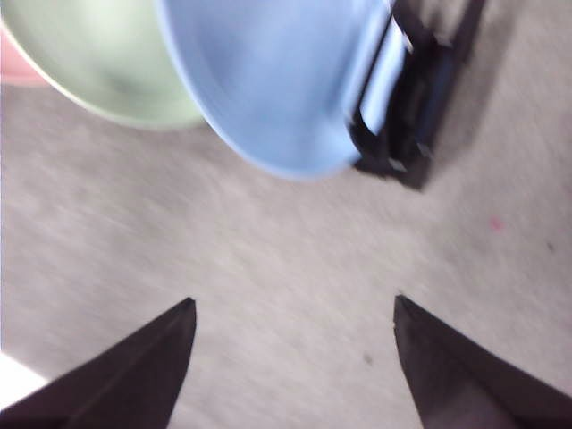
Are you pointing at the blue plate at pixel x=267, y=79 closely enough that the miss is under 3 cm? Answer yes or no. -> No.
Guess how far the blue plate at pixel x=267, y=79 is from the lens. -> Estimated at 28.5 cm.
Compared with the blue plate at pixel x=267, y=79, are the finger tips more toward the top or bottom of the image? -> The finger tips are closer to the bottom edge than the blue plate at pixel x=267, y=79.
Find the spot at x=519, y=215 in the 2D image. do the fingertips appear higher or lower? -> In the 2D image, the fingertips appear lower than the spot at x=519, y=215.
